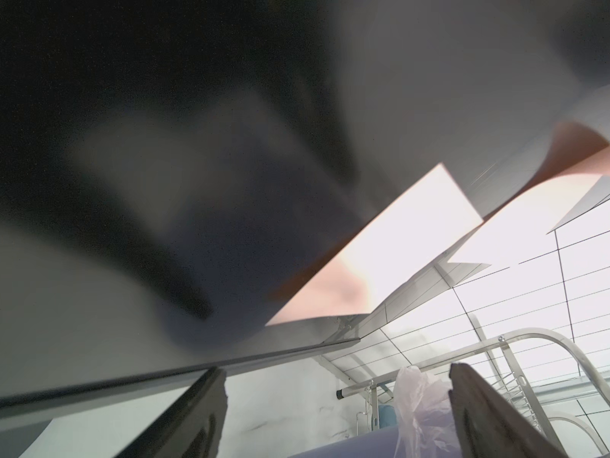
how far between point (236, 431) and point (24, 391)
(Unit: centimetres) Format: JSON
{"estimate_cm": 31.7}

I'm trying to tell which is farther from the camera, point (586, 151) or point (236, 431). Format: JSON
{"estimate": "point (236, 431)"}

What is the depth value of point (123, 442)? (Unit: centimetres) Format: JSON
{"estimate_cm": 24.5}

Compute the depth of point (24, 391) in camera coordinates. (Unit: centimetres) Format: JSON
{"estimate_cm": 7.8}

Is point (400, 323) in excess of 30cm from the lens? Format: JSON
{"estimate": true}

